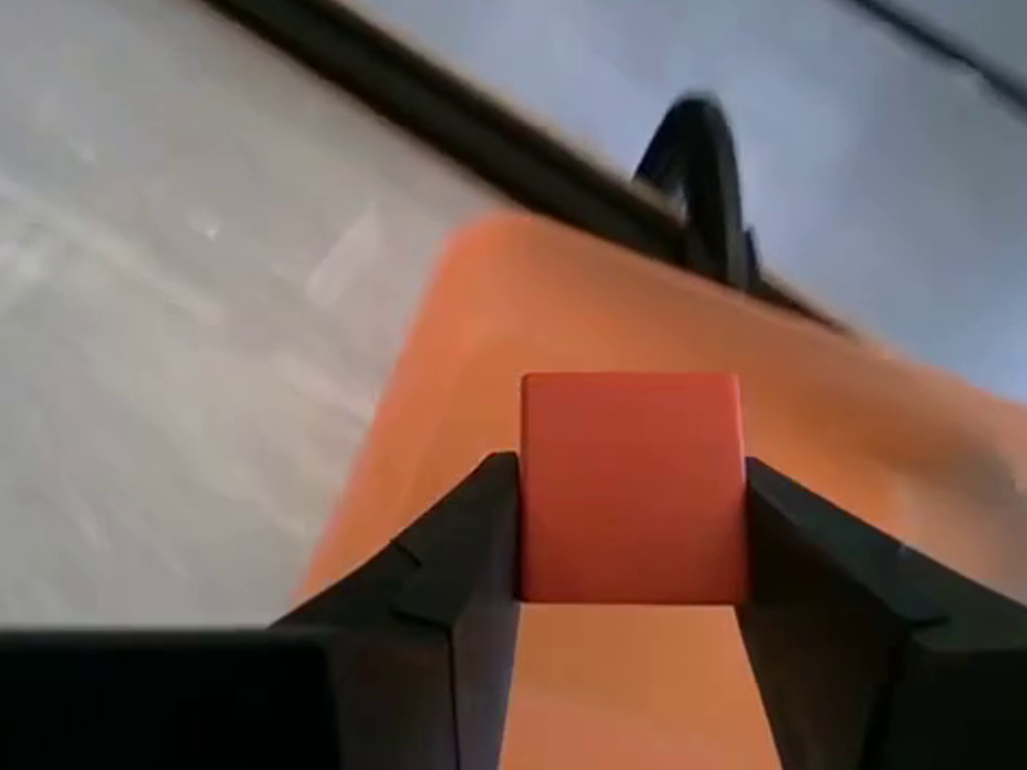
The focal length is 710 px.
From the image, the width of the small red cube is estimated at 29 mm.
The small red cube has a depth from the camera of 93 mm.
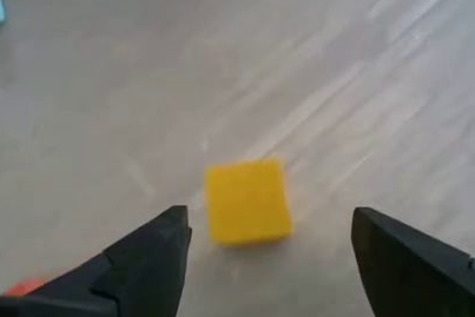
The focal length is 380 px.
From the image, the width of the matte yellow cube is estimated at 31 mm.
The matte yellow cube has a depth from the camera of 149 mm.
